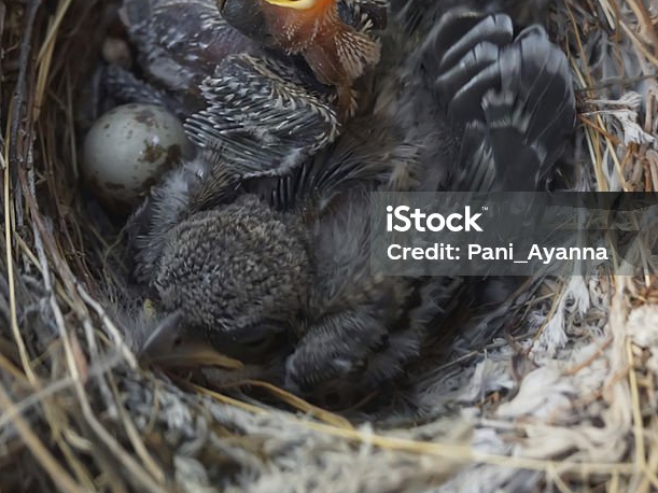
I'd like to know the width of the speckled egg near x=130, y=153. 16 mm
